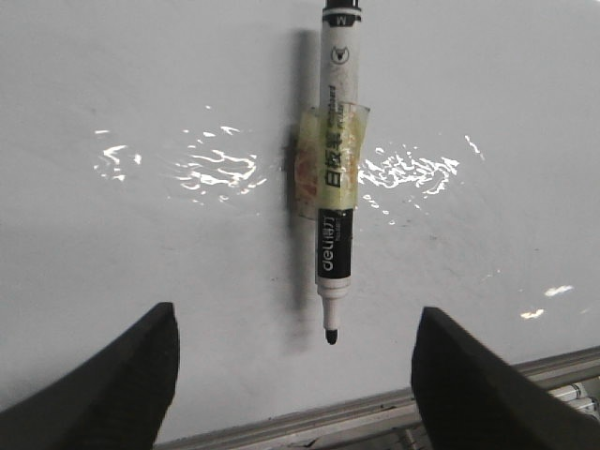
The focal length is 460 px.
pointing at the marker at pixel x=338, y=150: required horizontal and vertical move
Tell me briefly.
Shift it 0.7 inches right and 1.1 inches up.

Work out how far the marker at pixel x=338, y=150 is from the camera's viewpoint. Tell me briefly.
It's 7.2 inches away.

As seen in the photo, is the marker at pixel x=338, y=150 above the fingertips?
Yes.

